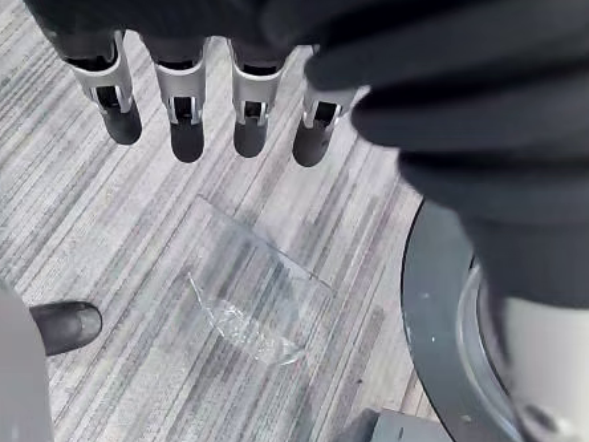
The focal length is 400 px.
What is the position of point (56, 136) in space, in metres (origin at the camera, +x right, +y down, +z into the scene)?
(-0.368, -0.131, 0.585)

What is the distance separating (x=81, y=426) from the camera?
1.758 feet

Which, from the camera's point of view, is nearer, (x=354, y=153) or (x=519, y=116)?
(x=519, y=116)

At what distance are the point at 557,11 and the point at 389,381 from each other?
825 mm

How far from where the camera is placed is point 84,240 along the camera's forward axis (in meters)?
0.578

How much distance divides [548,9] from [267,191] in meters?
0.688

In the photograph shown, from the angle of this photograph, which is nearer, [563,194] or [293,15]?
[293,15]

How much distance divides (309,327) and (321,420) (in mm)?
159

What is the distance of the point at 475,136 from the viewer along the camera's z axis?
8.7 cm

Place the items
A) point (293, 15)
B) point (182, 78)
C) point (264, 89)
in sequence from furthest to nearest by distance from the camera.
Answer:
point (264, 89)
point (182, 78)
point (293, 15)

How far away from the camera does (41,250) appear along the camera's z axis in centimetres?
54.8

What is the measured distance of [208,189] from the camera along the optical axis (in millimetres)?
691

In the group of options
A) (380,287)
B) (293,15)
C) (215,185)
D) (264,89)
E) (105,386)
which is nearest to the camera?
(293,15)

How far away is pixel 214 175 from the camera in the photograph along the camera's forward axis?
700 millimetres

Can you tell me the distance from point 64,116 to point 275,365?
0.537 meters

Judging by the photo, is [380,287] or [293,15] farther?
[380,287]

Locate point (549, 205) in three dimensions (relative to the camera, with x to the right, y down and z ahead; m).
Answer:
(0.054, -0.003, 0.090)

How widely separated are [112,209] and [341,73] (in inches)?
24.04

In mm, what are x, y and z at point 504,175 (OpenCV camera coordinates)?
(45, -10, 92)

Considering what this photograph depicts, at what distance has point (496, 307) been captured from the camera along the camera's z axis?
0.405 feet

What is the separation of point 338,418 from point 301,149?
65.1cm

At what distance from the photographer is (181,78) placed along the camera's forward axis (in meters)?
0.126

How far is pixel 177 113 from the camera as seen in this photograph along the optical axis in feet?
0.468
